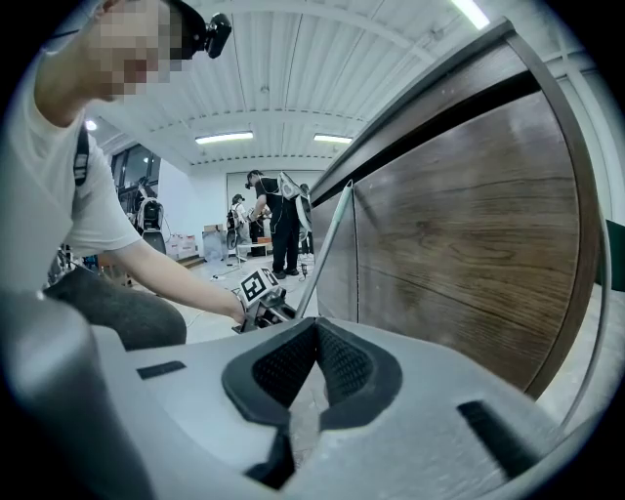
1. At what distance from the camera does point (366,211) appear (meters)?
0.31
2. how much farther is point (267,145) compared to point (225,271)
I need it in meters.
1.04
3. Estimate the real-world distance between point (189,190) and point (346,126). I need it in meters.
4.77
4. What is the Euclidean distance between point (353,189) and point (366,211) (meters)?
0.08
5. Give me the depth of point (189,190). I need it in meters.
3.65
